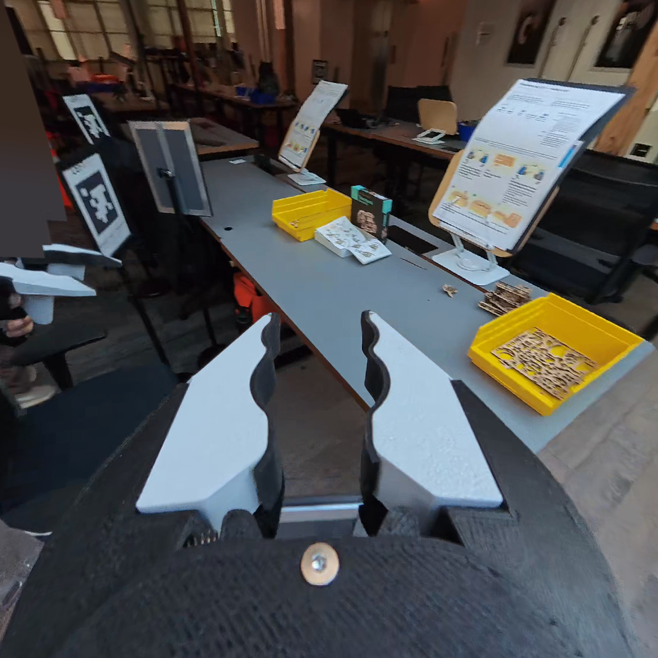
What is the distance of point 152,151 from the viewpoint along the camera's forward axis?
3.778ft

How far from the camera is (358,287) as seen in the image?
1.031 m

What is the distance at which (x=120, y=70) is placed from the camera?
178.98 inches

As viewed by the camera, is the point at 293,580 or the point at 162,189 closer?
the point at 293,580

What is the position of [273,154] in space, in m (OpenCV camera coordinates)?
(-0.859, -2.683, 5.022)

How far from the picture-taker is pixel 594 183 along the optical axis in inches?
54.02

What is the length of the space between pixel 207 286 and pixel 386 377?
174.8 cm

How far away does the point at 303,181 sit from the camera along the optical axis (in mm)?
1888

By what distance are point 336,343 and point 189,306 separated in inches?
63.50

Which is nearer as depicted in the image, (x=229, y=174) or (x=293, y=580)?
(x=293, y=580)

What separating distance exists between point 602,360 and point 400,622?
976 mm

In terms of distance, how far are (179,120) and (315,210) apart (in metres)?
0.596

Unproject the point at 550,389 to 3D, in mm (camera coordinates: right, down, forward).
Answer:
(493, 135, 709)

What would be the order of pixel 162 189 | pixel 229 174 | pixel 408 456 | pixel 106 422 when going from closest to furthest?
pixel 408 456
pixel 106 422
pixel 162 189
pixel 229 174

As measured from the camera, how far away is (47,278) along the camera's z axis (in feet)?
1.012

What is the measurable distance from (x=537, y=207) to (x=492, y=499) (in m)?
1.017

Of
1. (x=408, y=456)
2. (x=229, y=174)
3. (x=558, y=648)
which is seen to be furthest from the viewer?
(x=229, y=174)

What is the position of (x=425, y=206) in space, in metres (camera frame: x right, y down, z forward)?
(1.077, -1.366, 3.641)

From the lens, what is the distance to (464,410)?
0.273ft

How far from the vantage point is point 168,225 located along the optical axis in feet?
4.786

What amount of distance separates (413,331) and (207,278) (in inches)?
47.73

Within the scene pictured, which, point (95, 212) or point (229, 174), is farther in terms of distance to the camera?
point (229, 174)

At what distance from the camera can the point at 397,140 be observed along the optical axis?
2.630 meters
